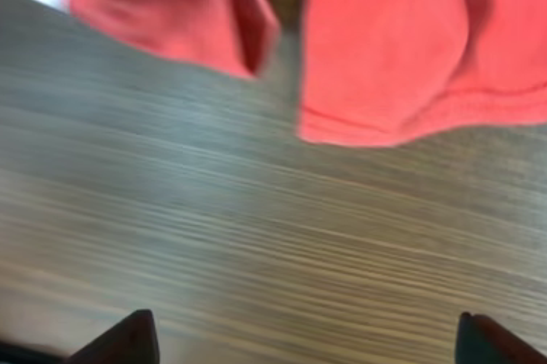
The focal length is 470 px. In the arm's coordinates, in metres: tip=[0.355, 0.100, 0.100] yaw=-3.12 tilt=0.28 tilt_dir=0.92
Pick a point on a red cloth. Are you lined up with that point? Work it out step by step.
Red cloth: at (507, 12)
Where the gripper would land: (367, 92)
Gap right in the image ≈ 0.041 m
Gap up in the image ≈ 0.035 m
Image right, in the arm's axes = (cos(yaw), sin(yaw)) = (cos(-3.12), sin(-3.12)) = (-1.000, -0.022)
Image up, in the arm's axes = (-sin(yaw), cos(yaw)) = (0.022, -1.000)
Move = gap right × image right + gap up × image up = 0.041 × (-1.000, -0.022) + 0.035 × (0.022, -1.000) = (-0.040, -0.036) m
Goal = tip + move = (0.355, 0.100) + (-0.040, -0.036) = (0.315, 0.064) m
Length of the move = √((-0.040)² + (-0.036)²) = 0.054 m
Lined up (within 0.02 m)? 0.054 ≥ 0.02, so no
